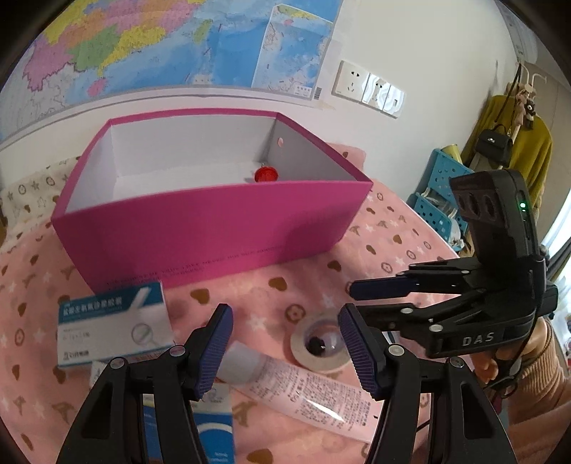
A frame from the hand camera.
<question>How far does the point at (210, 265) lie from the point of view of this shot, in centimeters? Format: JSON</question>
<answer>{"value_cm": 19.1}</answer>
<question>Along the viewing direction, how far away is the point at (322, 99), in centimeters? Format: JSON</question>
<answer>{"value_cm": 37.7}</answer>
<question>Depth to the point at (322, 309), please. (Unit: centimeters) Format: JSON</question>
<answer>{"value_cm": 21.4}</answer>
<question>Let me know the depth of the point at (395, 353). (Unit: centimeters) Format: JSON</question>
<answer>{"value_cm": 7.0}</answer>
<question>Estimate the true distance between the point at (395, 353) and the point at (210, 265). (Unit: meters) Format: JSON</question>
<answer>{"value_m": 0.166}</answer>
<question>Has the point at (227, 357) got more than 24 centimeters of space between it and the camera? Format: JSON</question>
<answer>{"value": false}</answer>
